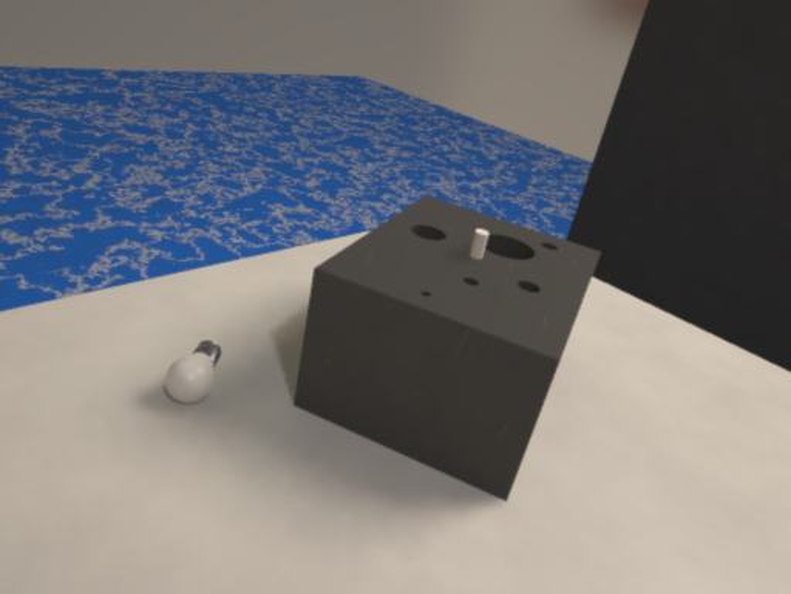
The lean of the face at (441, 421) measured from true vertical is 0°.
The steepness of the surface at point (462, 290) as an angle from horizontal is 4°.
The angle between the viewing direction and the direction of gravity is 63°.
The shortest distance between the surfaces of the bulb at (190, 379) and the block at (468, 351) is 3.7 centimeters.
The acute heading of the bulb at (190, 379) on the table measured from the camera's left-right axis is 84°.
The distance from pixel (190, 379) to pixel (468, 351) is 12.1 centimeters.
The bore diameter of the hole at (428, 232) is 1.9 centimeters.
